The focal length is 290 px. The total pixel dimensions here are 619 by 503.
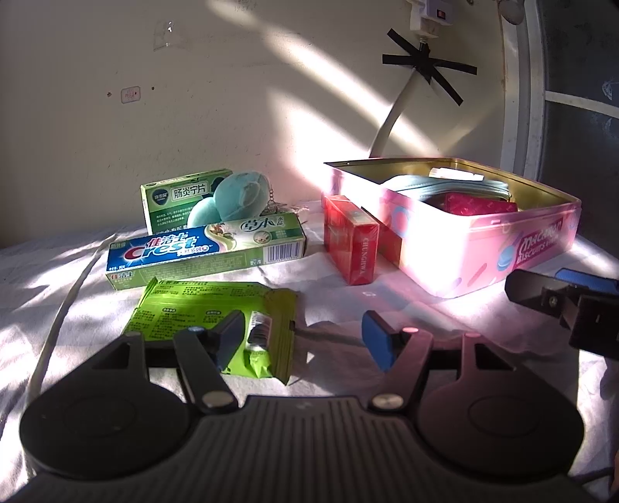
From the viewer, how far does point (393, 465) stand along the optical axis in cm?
4.1

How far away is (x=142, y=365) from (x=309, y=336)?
13.2cm

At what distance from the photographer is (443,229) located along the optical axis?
0.20 metres

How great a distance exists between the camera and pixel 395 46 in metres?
0.39

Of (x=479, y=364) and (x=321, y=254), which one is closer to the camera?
(x=479, y=364)

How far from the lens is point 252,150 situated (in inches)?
16.90

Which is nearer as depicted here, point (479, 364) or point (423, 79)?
point (479, 364)

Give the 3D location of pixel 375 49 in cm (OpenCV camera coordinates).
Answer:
(12.3, -33.4, 38.8)

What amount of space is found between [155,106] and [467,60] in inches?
22.98

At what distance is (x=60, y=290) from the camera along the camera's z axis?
0.24 metres

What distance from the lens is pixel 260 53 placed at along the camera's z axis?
36.1cm

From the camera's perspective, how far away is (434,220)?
206 millimetres

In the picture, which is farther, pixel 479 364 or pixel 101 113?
pixel 101 113

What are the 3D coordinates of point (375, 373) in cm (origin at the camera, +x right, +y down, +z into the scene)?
(4.4, 7.4, 15.7)

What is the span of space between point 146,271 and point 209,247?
65 millimetres

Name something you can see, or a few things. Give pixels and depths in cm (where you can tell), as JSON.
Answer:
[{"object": "white cable", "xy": [58, 321]}, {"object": "red cigarette pack", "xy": [356, 240], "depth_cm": 22.5}, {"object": "teal zip pouch", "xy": [445, 186], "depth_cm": 31.2}, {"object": "teal plush ball charm", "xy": [236, 197], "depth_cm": 28.5}, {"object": "green medicine box", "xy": [174, 197], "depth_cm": 32.7}, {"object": "open pink biscuit tin", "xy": [484, 248], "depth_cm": 20.0}]

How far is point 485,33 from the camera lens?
15.45 inches

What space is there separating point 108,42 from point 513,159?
2.687 ft
